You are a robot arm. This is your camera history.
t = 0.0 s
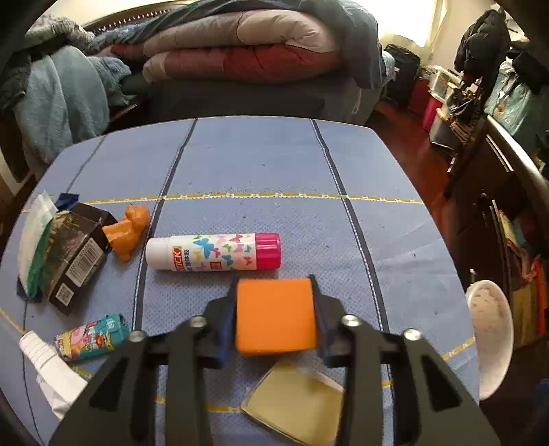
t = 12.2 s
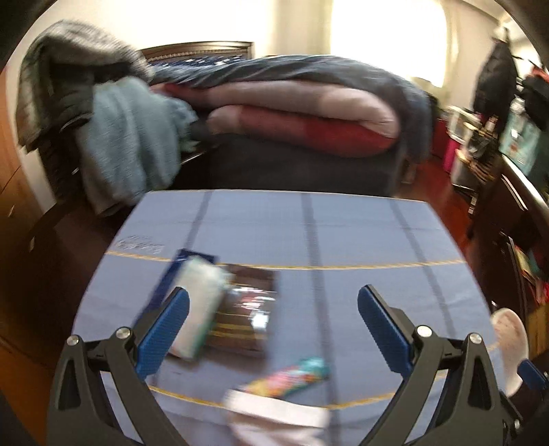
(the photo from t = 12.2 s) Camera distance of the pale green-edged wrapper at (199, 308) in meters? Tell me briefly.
That's 0.157 metres.
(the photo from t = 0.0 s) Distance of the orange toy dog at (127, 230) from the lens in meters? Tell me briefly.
Maybe 0.123 metres.
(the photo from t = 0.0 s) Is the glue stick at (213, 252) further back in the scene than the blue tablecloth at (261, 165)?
Nope.
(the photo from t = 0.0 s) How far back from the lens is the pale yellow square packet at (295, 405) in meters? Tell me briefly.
Roughly 0.075 metres from the viewpoint.
